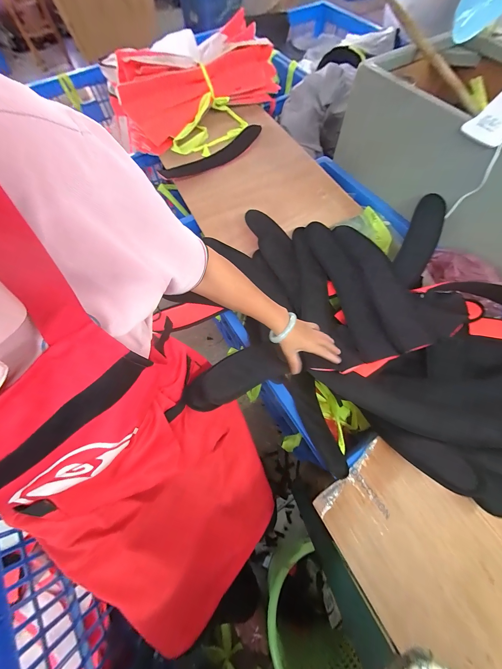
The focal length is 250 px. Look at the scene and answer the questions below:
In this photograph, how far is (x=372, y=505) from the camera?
0.463 meters

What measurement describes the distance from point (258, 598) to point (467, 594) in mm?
508

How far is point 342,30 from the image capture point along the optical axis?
1310mm

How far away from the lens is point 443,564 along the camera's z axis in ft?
1.412

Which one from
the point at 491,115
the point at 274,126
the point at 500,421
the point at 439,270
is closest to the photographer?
the point at 500,421

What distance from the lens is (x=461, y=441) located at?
44.1 centimetres

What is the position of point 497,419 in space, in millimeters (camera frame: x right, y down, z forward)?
(451, 156, 454)

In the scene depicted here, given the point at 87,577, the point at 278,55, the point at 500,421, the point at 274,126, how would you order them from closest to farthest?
the point at 87,577 → the point at 500,421 → the point at 274,126 → the point at 278,55

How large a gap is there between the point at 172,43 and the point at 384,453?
1.365 meters

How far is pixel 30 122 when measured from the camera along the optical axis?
14.2cm

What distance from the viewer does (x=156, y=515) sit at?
1.392 feet

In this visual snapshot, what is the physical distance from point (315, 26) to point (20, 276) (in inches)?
86.83

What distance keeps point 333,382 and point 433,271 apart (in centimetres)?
48.3

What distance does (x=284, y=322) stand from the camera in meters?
0.486

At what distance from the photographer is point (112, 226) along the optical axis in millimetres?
192

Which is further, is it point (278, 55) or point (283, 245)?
point (278, 55)

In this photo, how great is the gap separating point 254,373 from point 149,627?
409mm

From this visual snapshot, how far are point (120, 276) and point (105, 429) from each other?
159 mm

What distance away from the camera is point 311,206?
0.775 meters

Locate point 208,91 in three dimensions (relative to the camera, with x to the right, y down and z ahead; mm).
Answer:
(-153, -875, 891)

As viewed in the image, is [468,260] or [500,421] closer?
[500,421]

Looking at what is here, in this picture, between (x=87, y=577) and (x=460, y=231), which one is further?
(x=460, y=231)

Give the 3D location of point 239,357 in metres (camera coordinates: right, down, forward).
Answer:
(-0.024, 0.048, 0.521)
